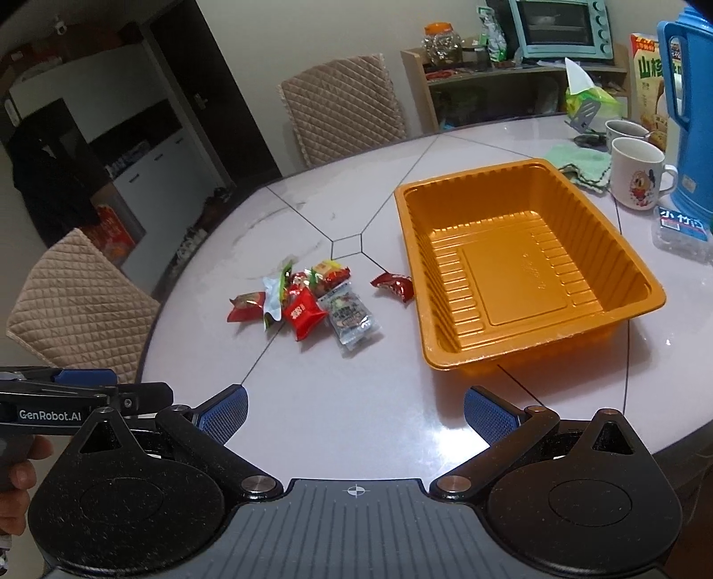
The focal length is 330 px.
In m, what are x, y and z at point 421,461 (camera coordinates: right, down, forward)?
(0.053, 0.124, 0.246)

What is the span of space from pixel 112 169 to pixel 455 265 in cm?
257.6

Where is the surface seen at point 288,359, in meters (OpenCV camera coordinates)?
(-0.077, 0.058, 0.368)

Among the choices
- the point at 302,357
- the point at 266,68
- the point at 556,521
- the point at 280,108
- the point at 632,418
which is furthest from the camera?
the point at 280,108

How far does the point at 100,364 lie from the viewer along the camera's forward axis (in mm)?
808

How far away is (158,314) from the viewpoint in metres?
0.542

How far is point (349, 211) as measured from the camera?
0.543 m

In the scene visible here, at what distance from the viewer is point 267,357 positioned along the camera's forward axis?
37.8 cm

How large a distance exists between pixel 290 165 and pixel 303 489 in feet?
5.587

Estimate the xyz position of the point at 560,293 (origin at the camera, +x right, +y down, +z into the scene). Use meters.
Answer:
(0.211, -0.015, 0.298)

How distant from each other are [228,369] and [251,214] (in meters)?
0.412

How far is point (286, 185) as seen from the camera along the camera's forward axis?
0.721 meters

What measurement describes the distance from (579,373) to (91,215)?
8.597 ft

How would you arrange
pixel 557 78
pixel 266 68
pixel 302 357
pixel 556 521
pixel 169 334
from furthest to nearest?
pixel 266 68 → pixel 557 78 → pixel 169 334 → pixel 302 357 → pixel 556 521

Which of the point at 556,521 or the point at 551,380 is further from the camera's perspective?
the point at 551,380

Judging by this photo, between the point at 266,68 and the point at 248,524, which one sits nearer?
the point at 248,524

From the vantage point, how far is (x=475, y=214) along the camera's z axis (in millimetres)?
408

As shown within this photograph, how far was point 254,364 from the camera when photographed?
1.241ft

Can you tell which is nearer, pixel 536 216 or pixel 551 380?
pixel 551 380

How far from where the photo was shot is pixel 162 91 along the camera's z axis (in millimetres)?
2236

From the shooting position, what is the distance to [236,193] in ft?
9.398

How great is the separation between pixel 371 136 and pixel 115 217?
1884 mm

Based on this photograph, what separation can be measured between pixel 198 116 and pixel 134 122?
2.527 feet
